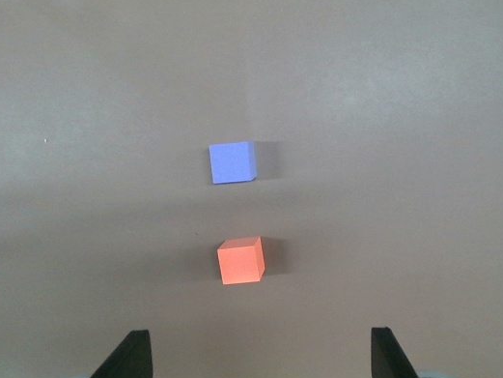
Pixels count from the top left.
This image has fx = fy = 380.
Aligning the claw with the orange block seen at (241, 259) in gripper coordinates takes 56 mm to the left and 87 mm down.
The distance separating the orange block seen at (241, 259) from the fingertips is 440 mm.
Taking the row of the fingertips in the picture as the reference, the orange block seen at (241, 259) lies above it.
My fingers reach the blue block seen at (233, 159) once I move 66 mm to the left, 72 mm up and 417 mm forward.
